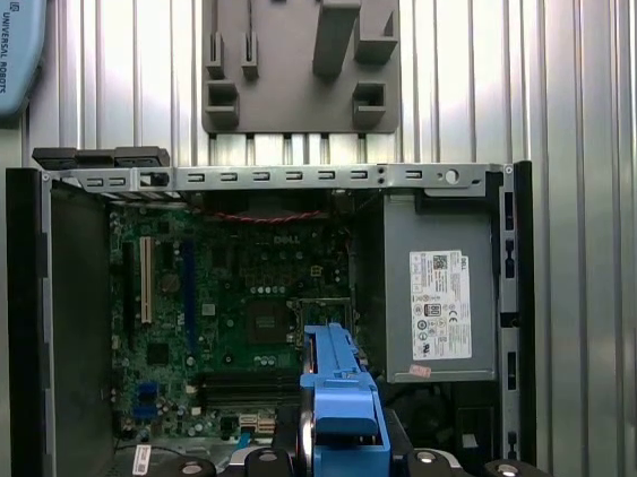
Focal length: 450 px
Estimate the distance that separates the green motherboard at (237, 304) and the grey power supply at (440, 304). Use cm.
around 22 cm
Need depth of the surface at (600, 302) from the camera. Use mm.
around 494 mm
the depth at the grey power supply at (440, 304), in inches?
around 13 in
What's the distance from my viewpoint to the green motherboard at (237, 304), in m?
around 0.45 m
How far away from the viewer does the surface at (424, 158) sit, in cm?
around 49 cm
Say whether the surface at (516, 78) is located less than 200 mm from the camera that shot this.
no
